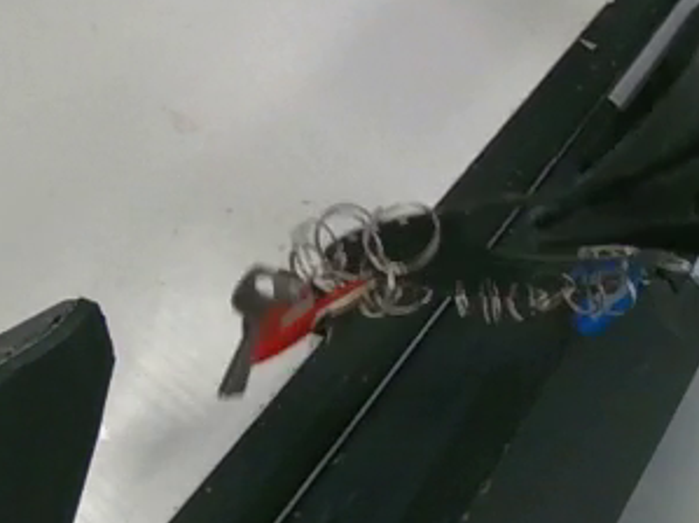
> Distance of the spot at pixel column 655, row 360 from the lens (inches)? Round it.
That's 21 in.
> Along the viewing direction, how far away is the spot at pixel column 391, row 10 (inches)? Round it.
Approximately 22 in.
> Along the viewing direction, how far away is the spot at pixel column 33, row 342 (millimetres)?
Around 125 mm.
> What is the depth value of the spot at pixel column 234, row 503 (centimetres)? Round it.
That's 42 cm.
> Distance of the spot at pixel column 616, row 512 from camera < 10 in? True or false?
false
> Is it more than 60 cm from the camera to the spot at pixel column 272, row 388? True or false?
false
